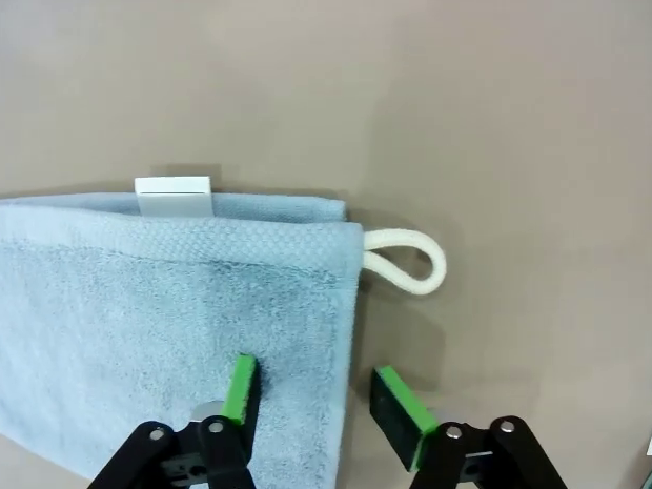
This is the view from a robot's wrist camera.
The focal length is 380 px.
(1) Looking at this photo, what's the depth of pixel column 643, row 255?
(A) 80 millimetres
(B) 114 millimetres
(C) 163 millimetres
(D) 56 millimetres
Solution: B
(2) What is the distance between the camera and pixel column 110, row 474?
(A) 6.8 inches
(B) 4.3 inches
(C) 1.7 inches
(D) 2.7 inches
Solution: D
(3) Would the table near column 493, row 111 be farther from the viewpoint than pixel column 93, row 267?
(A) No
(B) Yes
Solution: A
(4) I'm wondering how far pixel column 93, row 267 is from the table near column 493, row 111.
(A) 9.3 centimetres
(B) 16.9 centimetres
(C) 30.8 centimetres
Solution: B
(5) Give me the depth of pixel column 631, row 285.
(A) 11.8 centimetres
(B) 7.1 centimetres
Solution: A
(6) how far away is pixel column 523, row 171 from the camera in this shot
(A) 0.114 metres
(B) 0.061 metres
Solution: A
